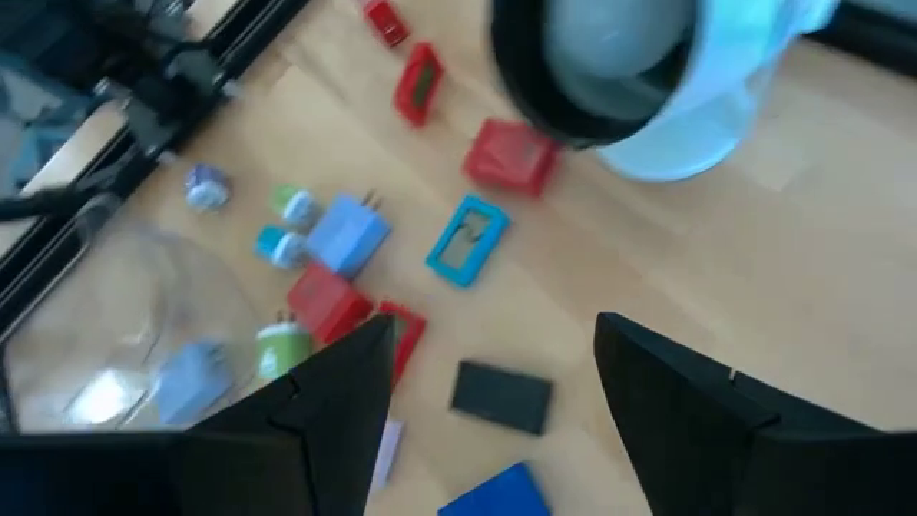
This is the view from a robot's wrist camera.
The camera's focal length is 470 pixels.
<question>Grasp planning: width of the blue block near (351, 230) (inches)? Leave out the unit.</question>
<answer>2.0</answer>
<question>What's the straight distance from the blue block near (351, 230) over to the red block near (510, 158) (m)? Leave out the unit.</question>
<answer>0.136</answer>
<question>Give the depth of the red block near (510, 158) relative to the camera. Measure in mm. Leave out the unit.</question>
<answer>335</answer>
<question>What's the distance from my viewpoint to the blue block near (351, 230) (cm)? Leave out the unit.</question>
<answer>36.8</answer>
